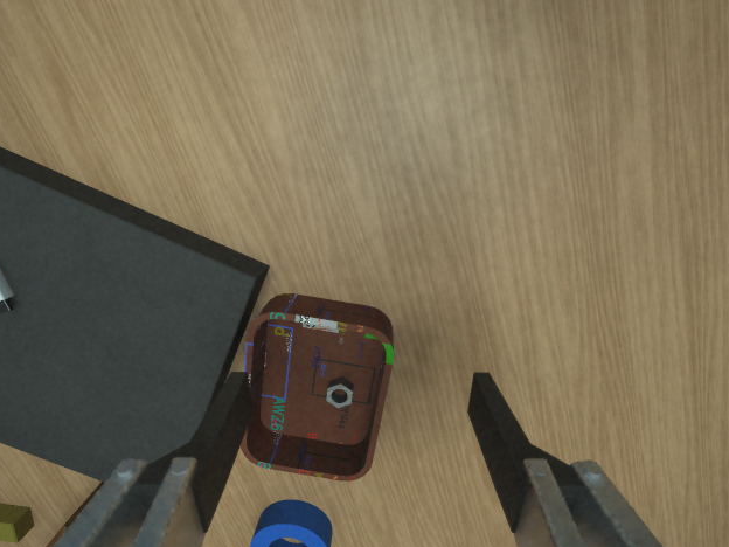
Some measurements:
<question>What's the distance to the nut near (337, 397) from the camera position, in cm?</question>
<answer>Approximately 23.4 centimeters.</answer>
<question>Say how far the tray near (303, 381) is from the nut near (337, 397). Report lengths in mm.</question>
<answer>Approximately 25 millimeters.</answer>
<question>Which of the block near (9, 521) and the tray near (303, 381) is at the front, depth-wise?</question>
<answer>The tray.</answer>
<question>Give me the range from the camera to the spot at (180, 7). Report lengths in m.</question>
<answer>Approximately 0.178 meters.</answer>
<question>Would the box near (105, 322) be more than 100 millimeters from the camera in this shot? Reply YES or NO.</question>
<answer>YES.</answer>
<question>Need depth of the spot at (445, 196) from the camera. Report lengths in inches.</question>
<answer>Approximately 7.8 inches.</answer>
